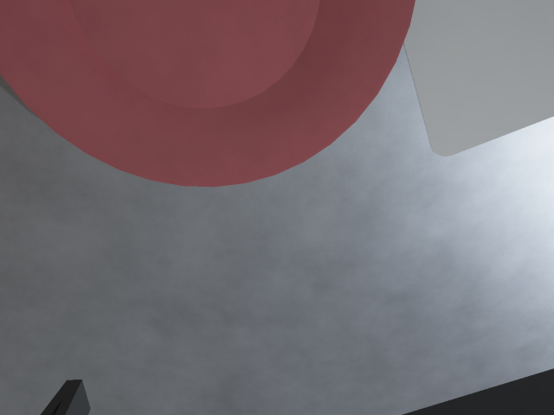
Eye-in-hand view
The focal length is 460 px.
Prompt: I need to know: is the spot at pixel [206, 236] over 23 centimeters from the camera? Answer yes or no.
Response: Yes

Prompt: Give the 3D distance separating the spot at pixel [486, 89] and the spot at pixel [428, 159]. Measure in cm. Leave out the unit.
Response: 6.2

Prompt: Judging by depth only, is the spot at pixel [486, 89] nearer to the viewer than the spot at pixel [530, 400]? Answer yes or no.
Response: Yes

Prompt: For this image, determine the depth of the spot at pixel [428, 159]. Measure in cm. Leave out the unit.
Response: 34.9

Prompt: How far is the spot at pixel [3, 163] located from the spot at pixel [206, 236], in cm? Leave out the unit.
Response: 15.6

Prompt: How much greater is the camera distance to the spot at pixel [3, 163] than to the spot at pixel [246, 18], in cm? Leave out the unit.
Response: 4.9

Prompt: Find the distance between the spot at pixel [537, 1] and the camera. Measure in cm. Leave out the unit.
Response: 29.1

